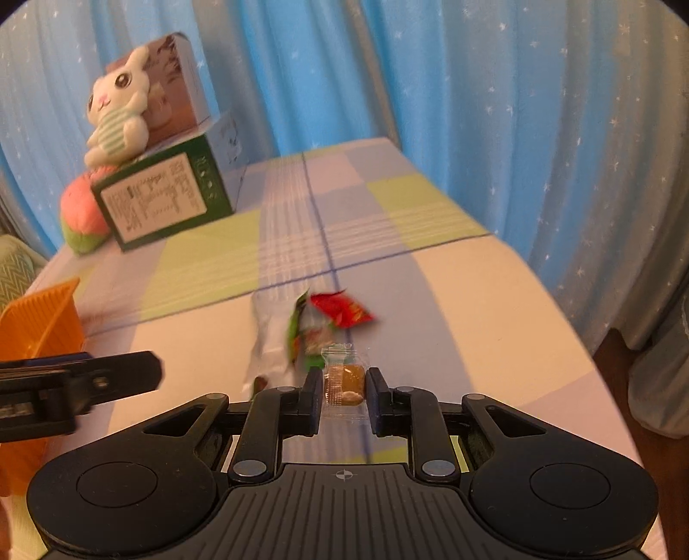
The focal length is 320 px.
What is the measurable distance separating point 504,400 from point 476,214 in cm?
65.7

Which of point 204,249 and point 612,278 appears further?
point 612,278

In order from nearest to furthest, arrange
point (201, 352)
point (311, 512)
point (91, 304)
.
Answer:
point (311, 512), point (201, 352), point (91, 304)

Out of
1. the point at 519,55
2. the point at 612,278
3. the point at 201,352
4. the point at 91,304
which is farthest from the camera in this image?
the point at 612,278

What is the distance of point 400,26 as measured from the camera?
461mm

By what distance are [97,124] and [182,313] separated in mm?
356

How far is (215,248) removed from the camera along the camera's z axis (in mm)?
375

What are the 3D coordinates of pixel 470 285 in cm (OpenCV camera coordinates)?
(11.0, -1.1, 26.3)

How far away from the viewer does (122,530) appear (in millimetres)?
33

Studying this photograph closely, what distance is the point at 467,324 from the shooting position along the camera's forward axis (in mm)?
235

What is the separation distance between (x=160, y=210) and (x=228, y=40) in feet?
1.231

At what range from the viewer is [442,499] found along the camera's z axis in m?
0.047

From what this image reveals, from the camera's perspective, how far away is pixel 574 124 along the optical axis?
528mm

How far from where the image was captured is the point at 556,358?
7.71 inches

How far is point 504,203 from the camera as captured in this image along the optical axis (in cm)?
68.0

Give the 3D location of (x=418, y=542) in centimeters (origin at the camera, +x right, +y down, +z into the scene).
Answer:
(1.2, 3.8, 3.8)

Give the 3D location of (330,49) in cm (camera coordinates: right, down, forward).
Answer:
(-2.8, -52.2, 52.9)

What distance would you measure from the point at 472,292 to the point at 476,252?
0.056 metres

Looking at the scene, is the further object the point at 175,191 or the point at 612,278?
the point at 612,278

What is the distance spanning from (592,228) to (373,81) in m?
0.713

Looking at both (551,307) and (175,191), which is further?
(175,191)

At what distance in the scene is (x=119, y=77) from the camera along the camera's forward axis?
0.993ft

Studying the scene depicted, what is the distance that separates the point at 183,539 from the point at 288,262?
11.89 inches
